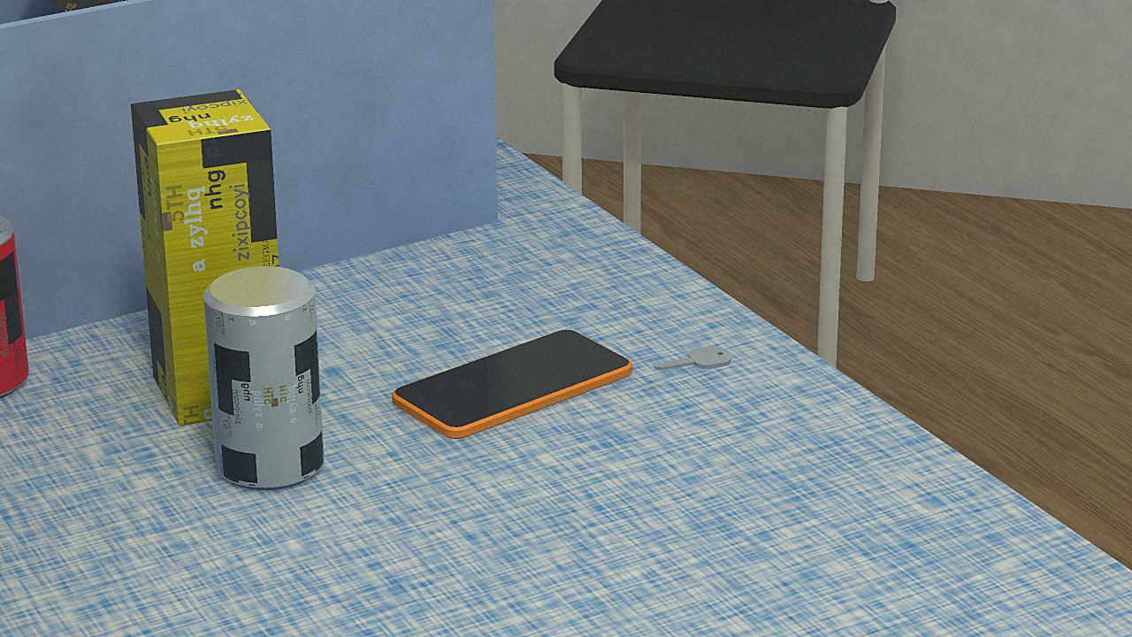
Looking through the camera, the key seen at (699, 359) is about 171 centimeters away.
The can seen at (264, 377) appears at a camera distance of 153 centimeters.
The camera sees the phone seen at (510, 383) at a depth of 167 centimeters.
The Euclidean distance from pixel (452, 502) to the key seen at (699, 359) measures 24 centimeters.
